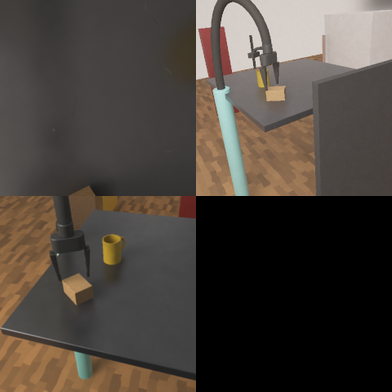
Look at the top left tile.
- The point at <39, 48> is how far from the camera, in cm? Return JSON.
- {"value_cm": 19.9}
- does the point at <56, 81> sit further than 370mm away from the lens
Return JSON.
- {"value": false}
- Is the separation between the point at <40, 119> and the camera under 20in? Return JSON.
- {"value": true}
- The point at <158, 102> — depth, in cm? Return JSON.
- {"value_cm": 20.9}
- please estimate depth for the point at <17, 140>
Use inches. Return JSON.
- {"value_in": 7.3}
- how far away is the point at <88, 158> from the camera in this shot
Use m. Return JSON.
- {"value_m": 0.192}
